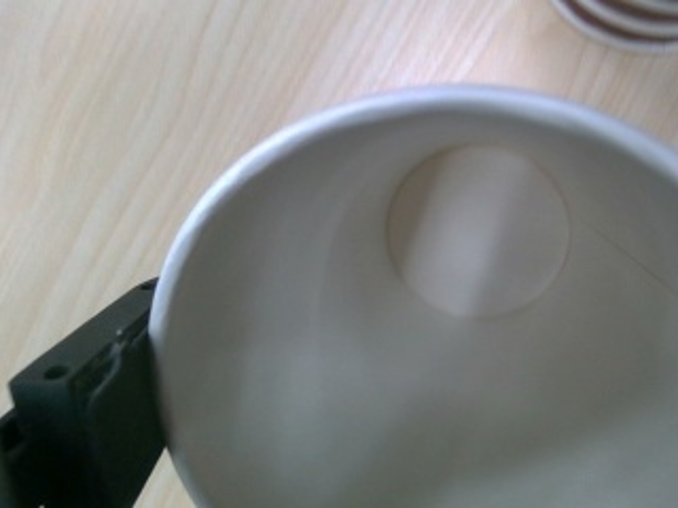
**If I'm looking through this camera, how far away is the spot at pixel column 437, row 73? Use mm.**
Around 168 mm.

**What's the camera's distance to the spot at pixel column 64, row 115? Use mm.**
Roughly 202 mm.

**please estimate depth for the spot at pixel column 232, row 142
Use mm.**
187 mm, roughly.

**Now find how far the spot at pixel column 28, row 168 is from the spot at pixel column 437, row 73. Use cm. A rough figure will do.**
It's about 17 cm.

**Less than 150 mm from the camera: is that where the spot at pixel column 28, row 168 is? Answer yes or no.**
no

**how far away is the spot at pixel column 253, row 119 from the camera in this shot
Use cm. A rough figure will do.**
18 cm or so.

